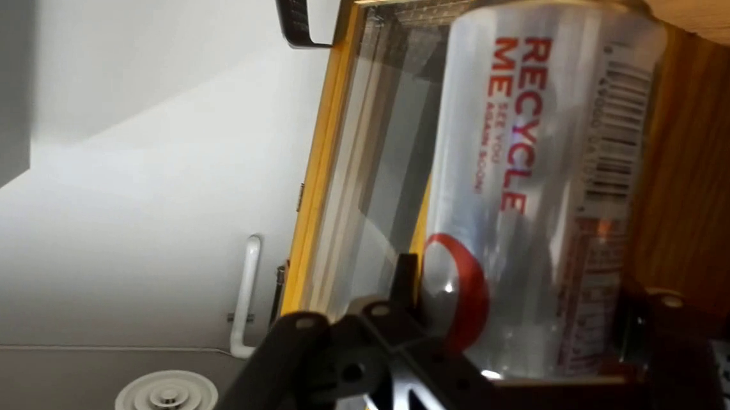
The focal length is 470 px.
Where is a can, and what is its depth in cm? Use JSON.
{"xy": [552, 61], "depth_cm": 10.6}
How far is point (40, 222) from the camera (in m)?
2.392
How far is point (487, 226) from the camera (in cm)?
11.9
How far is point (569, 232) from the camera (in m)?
0.115
